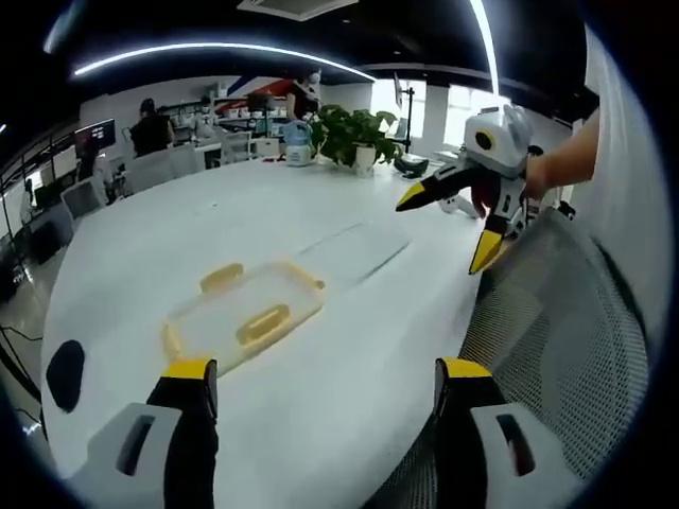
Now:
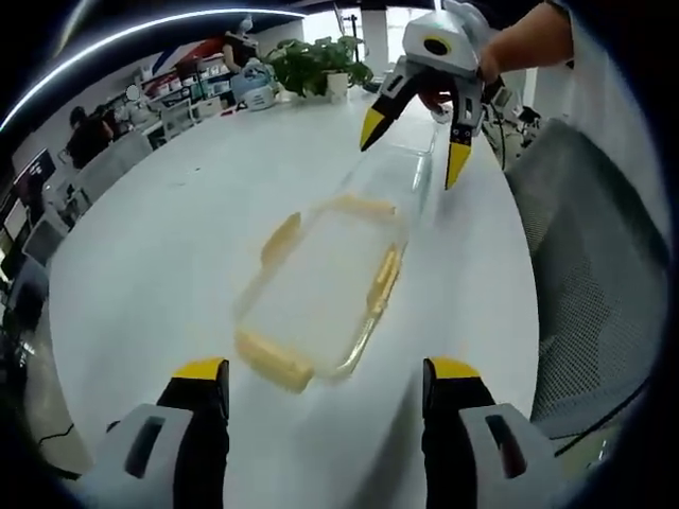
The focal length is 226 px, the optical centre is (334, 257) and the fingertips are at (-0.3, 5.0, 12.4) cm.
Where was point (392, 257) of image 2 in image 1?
[274, 314]
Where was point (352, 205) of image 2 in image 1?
[292, 271]
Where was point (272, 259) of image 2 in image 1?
[211, 290]
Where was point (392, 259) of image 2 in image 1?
[273, 316]
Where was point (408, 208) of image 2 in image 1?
[340, 285]
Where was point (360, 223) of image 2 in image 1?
[290, 287]
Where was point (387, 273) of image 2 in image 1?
[265, 324]
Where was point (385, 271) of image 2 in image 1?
[261, 322]
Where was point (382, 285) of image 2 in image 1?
[257, 332]
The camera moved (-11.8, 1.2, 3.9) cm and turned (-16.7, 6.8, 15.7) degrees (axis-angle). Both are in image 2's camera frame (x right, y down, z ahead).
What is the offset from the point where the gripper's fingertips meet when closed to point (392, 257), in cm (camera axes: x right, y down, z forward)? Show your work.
In image 1: (274, 314)
Lens distortion: small
Without the rotation = (274, 314) rotated by (16.7, -6.8, -15.7) degrees = (256, 266)
Parallax in x = 256 - 392 = -136 px
Pixels from centre = 256 - 334 = -78 px
Depth = (focal length · move right - pixels from centre · move ahead) / parallax = (226 · (-11.8) - (-78) · 3.9) / (-136) = (-2666.8 - (-304.2)) / (-136) = -2362.6 / (-136) = 17.4 cm
Right of the camera = (x - centre x) · depth / focal length = (392 - 334) · 17.4 / 226 = 4.5 cm
Down from the camera = (y - centre y) · depth / focal length = (257 - 257) · 17.4 / 226 = 0.0 cm
From the fingertips = (right, down, depth) - fingertips = (4.5, 0.0, 17.4) - (-0.3, 5.0, 12.4) = (4.8, -5.0, 5.0) cm
Between the fingers? no
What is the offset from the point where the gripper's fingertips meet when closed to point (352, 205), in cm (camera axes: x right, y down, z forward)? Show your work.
In image 1: (292, 271)
Lens distortion: small
Without the rotation = (292, 271) rotated by (16.7, -6.8, -15.7) degrees = (259, 220)
Parallax in x = 259 - 352 = -93 px
Pixels from centre = 259 - 334 = -75 px
Depth = (focal length · move right - pixels from centre · move ahead) / parallax = (226 · (-11.8) - (-75) · 3.9) / (-93) = (-2666.8 - (-292.5)) / (-93) = -2374.3 / (-93) = 25.5 cm
Right of the camera = (x - centre x) · depth / focal length = (352 - 334) · 25.5 / 226 = 2.0 cm
Down from the camera = (y - centre y) · depth / focal length = (205 - 257) · 25.5 / 226 = -5.9 cm
From the fingertips = (right, down, depth) - fingertips = (2.0, -5.9, 25.5) - (-0.3, 5.0, 12.4) = (2.3, -10.9, 13.1) cm
Between the fingers? no
